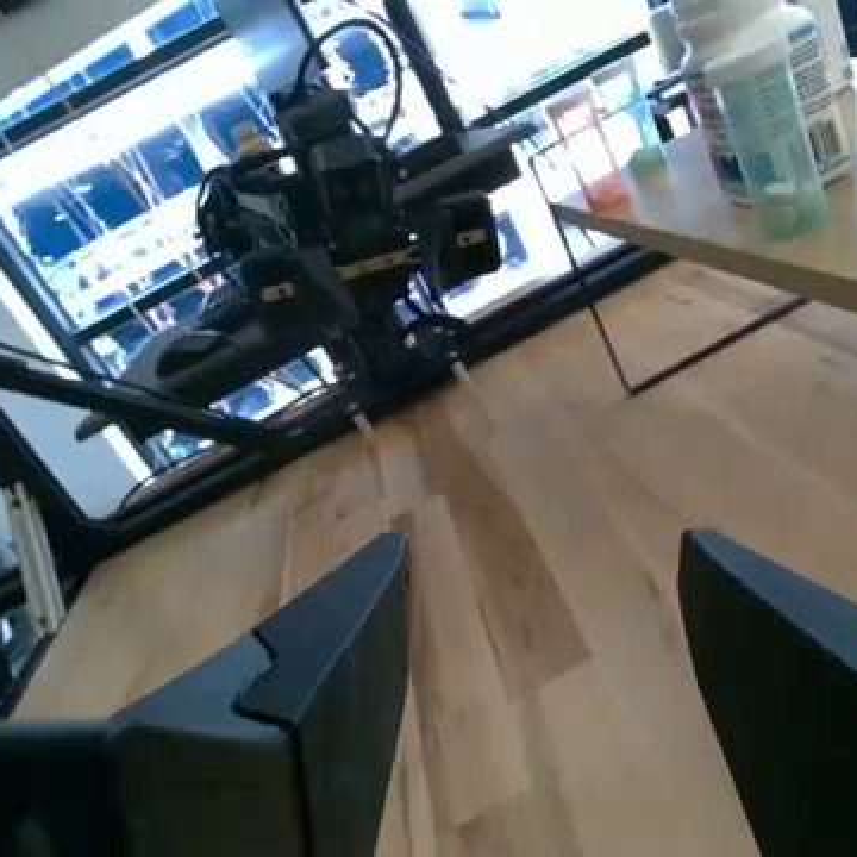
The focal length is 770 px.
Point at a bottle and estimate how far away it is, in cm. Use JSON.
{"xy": [746, 74], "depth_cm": 26.8}
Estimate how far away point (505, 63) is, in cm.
314.5
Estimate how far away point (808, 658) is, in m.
0.073
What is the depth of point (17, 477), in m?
0.715
